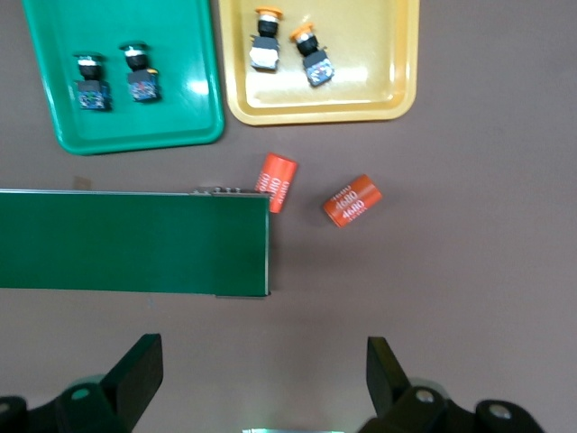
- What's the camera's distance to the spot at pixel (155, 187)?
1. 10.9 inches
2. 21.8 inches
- 2
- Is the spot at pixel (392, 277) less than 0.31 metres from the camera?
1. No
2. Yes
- 1
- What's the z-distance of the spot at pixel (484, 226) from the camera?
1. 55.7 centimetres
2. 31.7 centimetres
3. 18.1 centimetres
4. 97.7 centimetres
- 1
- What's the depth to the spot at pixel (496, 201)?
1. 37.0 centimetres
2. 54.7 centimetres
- 2
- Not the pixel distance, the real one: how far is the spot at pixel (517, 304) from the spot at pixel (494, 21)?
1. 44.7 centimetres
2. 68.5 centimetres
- 1
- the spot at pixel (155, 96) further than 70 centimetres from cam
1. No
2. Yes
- 1
